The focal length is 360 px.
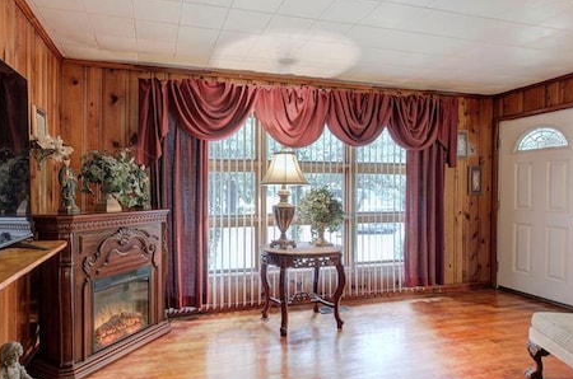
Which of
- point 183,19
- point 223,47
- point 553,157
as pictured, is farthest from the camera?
point 553,157

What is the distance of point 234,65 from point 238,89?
0.23m

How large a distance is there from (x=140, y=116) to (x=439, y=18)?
2.46 m

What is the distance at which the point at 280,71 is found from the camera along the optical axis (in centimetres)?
355

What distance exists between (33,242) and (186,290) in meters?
1.68

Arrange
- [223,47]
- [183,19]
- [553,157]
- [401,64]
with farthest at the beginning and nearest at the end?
1. [553,157]
2. [401,64]
3. [223,47]
4. [183,19]

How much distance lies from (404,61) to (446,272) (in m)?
2.55

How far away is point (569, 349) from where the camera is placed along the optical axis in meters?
2.22

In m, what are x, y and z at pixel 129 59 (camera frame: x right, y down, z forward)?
(-1.41, -1.16, 3.03)

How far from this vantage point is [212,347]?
8.72ft

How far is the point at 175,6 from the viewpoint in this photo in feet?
7.24

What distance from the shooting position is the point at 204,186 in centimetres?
333

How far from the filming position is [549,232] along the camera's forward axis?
421cm

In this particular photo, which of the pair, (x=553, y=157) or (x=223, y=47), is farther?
(x=553, y=157)

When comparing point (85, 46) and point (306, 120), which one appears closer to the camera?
point (85, 46)

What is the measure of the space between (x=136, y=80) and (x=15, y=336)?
2.31 m

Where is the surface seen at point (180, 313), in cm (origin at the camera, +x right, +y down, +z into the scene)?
(-103, 119, 328)

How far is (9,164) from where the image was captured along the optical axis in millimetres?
1438

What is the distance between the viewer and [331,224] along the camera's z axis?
3338 millimetres

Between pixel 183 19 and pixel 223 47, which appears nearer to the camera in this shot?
pixel 183 19

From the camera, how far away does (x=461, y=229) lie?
4.60 m

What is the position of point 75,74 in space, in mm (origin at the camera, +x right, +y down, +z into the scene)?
(-1906, -1042, 3002)

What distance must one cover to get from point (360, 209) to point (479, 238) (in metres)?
1.71
